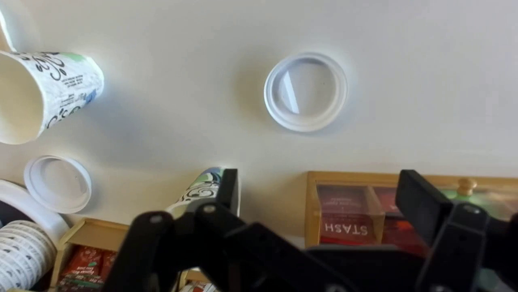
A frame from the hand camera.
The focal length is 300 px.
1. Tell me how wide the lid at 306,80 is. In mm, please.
Looks like 96 millimetres.
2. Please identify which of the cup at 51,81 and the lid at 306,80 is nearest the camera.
The closer one is the cup.
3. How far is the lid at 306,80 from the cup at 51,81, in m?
About 0.260 metres apart.
